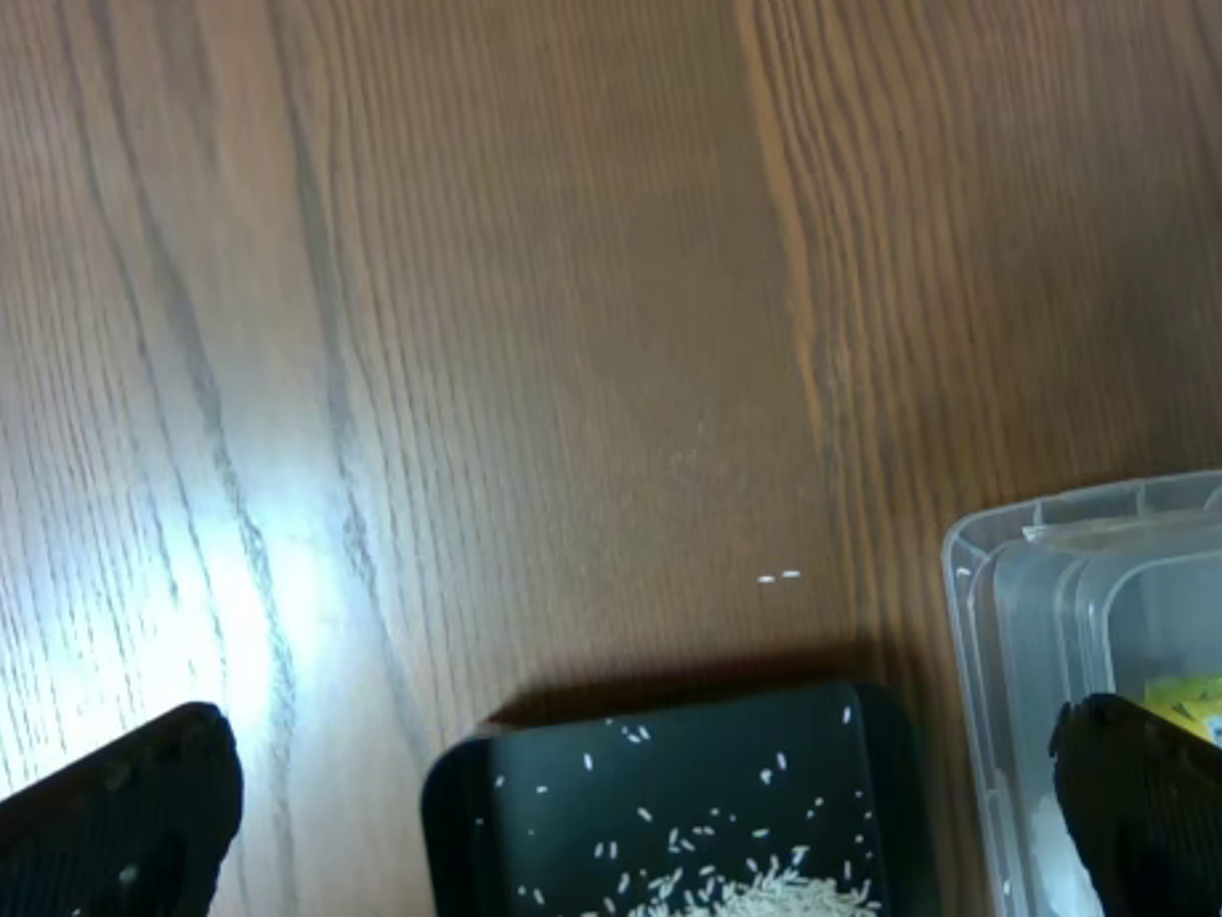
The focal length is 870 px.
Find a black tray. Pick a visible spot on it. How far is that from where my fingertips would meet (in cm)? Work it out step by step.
Where the fingertips would meet: pixel (631, 746), depth ≈ 9.5 cm
Black tray: pixel (684, 758), depth ≈ 36.2 cm
Ahead = object depth - fingertip depth = 36.2 - 9.5 = 26.7 cm
Right of the fingertips ≈ 1.9 cm
Down from the fingertips ≈ 10.0 cm
Total distance = √(ahead² + right² + down²) = √(26.7² + 1.9² + 10.0²) = 28.6 cm
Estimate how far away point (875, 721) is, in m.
0.365
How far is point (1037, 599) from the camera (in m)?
0.354
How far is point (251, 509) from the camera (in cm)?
35.7
